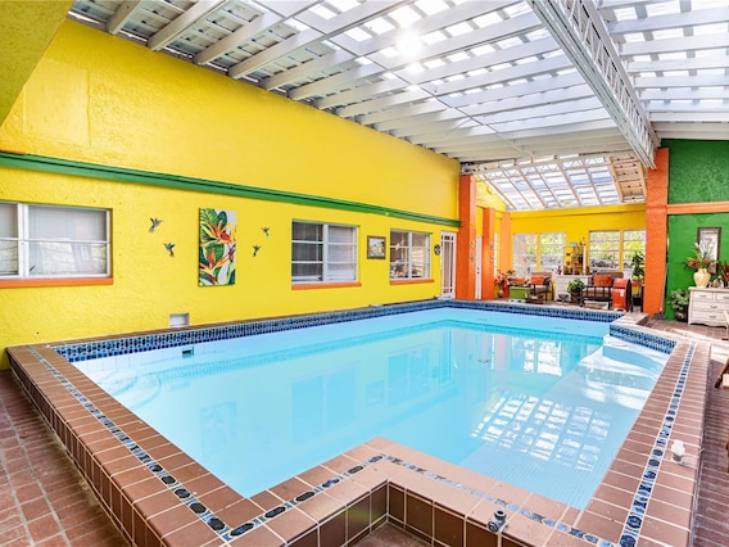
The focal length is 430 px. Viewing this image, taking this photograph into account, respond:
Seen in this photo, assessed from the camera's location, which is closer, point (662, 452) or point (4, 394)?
point (662, 452)

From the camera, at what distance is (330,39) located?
5616 millimetres

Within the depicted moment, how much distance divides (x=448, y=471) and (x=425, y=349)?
481 centimetres

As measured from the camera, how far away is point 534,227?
53.4ft

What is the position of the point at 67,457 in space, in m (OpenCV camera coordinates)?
(-1.95, 1.21, 2.90)

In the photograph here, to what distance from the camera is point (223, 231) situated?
23.3 feet

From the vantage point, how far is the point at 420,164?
36.3 ft

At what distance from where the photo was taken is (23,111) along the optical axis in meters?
5.24

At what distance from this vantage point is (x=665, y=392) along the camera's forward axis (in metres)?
3.73

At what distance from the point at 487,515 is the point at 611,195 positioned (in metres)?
15.7

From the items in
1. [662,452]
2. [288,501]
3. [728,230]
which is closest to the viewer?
[288,501]

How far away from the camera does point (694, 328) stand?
8.09m

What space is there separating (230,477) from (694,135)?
10526 millimetres

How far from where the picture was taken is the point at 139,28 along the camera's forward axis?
19.4ft

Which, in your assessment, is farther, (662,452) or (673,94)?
(673,94)

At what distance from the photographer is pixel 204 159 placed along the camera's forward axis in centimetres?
692

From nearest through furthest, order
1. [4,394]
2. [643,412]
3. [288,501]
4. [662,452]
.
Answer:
[288,501]
[662,452]
[643,412]
[4,394]

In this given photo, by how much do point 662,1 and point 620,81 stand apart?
187 cm

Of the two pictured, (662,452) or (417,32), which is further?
(417,32)

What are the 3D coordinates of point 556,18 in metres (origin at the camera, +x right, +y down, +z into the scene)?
(1.83, -2.42, 4.03)

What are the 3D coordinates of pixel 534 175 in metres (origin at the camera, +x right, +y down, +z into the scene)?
(5.40, -3.11, 13.48)

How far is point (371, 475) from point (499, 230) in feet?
49.3

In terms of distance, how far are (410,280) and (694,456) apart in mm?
8587
